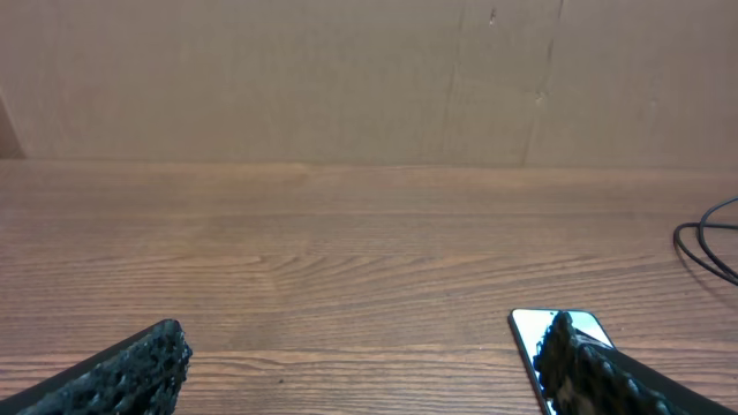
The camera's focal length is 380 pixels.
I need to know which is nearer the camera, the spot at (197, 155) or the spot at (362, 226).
The spot at (362, 226)

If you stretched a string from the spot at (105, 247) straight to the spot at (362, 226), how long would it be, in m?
0.283 m

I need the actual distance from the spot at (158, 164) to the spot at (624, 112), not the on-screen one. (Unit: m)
0.764 m

